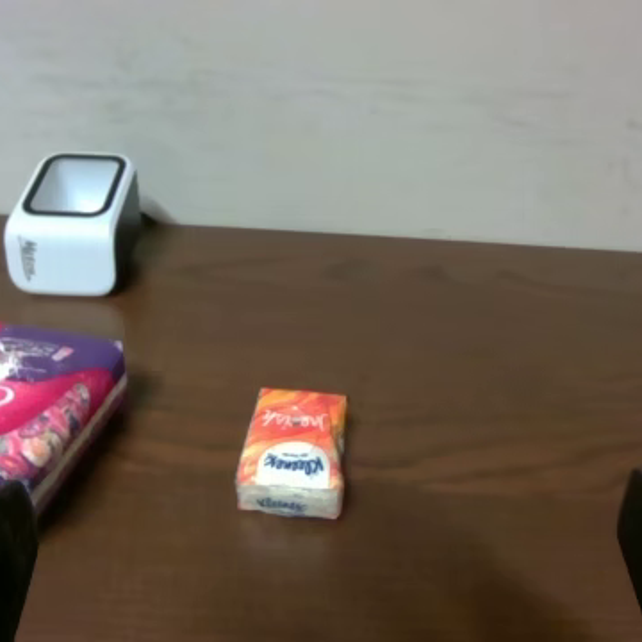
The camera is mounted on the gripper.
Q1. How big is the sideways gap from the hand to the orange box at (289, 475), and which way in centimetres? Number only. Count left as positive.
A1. +1.5

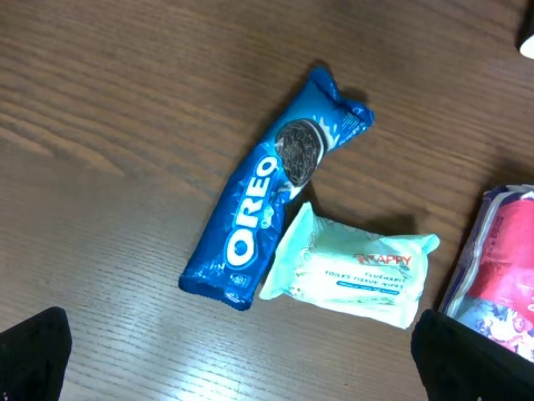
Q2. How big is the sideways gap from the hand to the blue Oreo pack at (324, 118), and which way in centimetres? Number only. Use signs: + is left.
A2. -6.1

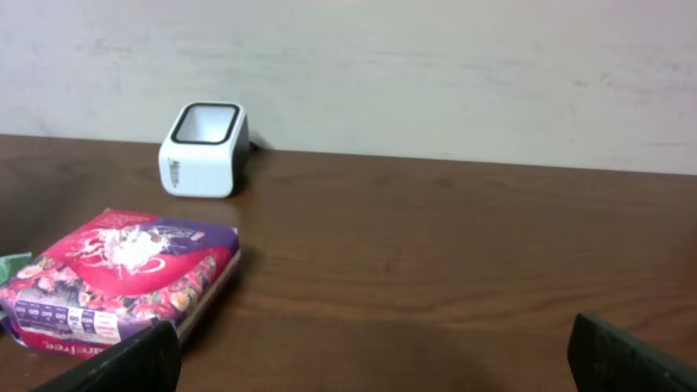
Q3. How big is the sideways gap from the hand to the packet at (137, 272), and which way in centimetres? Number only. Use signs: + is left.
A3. +16.7

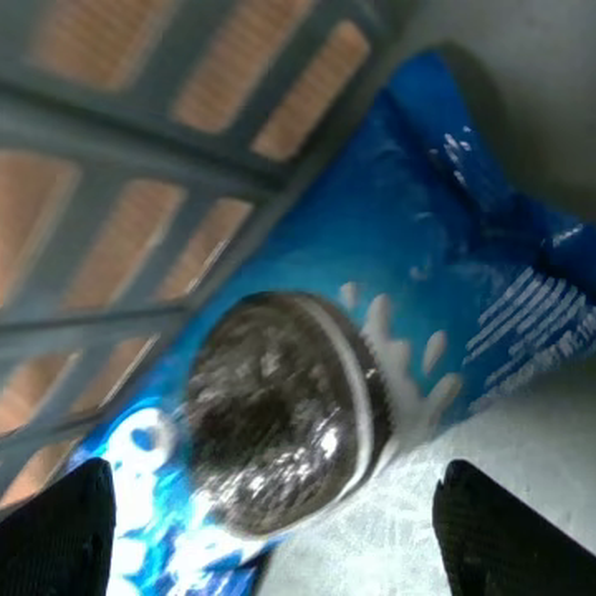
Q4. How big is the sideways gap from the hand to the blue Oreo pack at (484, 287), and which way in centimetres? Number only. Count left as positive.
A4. -3.7

